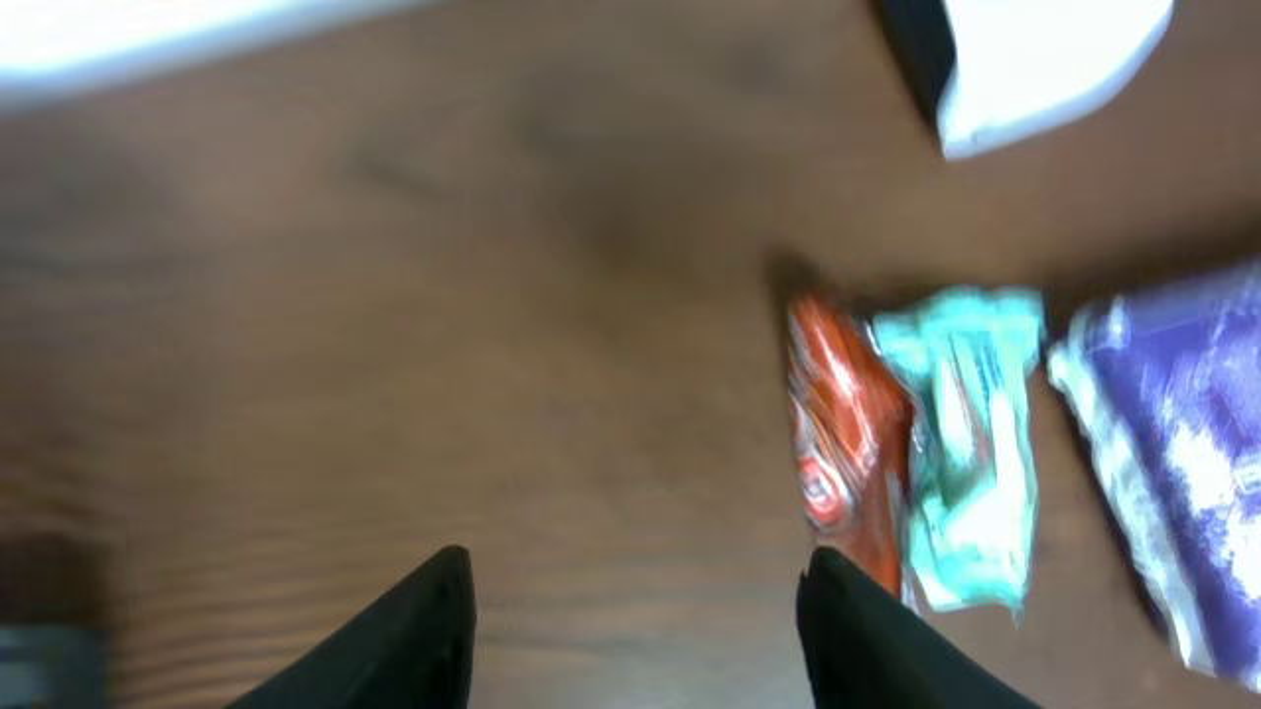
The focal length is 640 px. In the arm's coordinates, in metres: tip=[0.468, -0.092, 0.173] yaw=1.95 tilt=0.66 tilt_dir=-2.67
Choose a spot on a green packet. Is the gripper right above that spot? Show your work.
Green packet: pixel (956, 345)
Going straight down, the gripper lands at: (664, 519)
Error right in the image ≈ 0.111 m
Error up in the image ≈ 0.066 m
Image right, in the arm's axes = (cos(yaw), sin(yaw)) = (cos(1.95), sin(1.95)) = (-0.370, 0.929)
Image up, in the arm's axes = (-sin(yaw), cos(yaw)) = (-0.929, -0.370)
Move = error right × image right + error up × image up = 0.111 × (-0.370, 0.929) + 0.066 × (-0.929, -0.370) = (-0.102, 0.079) m
New position = tip + move = (0.468, -0.092) + (-0.102, 0.079) = (0.366, -0.013) m
Distance to move = √((-0.102)² + 0.079²) = 0.129 m
Lined up (within 0.02 m)? 0.129 ≥ 0.02, so no
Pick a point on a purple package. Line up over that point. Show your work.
Purple package: pixel (1153, 367)
Going straight down, the gripper lands at: (664, 519)
Error right in the image ≈ 0.172 m
Error up in the image ≈ 0.055 m
Image right, in the arm's axes = (cos(yaw), sin(yaw)) = (cos(1.95), sin(1.95)) = (-0.370, 0.929)
Image up, in the arm's axes = (-sin(yaw), cos(yaw)) = (-0.929, -0.370)
Move = error right × image right + error up × image up = 0.172 × (-0.370, 0.929) + 0.055 × (-0.929, -0.370) = (-0.115, 0.139) m
New position = tip + move = (0.468, -0.092) + (-0.115, 0.139) = (0.353, 0.047) m
Distance to move = √((-0.115)² + 0.139²) = 0.180 m
Lined up before the move (within 0.02 m)? 0.180 ≥ 0.02, so no
